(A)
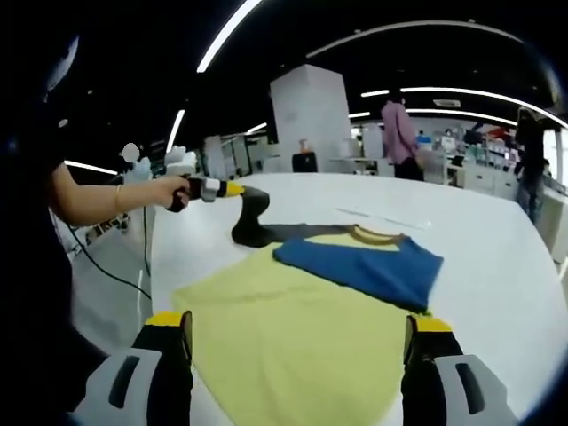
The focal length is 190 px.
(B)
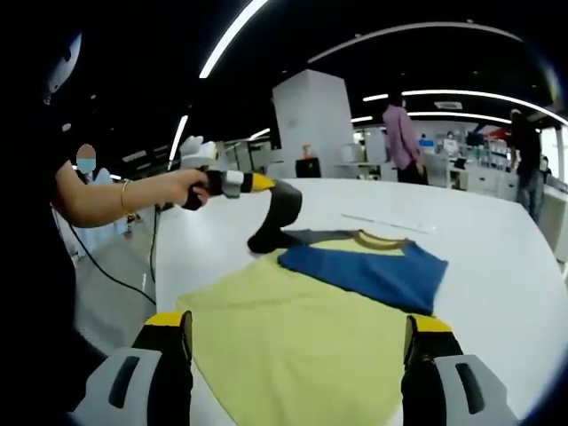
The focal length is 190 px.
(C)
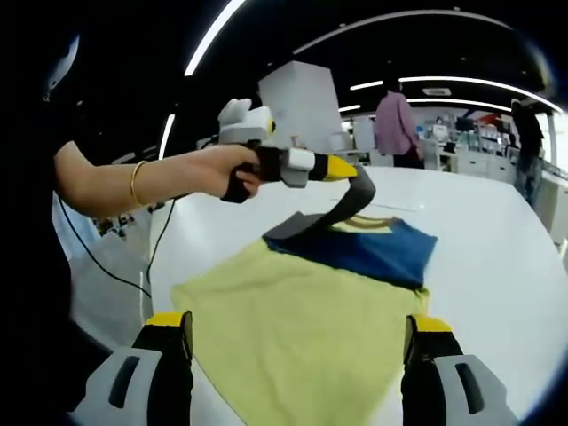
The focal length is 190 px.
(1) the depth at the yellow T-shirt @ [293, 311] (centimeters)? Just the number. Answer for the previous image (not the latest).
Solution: 25.2
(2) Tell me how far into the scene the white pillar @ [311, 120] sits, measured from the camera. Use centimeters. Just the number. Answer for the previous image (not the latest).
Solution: 272.8
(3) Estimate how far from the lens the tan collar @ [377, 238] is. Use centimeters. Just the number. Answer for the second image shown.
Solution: 40.5
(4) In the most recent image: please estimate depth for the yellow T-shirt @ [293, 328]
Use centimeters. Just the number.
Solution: 19.7
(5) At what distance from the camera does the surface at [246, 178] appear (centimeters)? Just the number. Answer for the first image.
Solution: 180.4
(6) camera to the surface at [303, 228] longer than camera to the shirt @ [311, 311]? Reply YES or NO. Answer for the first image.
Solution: YES
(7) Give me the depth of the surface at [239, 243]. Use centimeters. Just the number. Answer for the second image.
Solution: 50.5
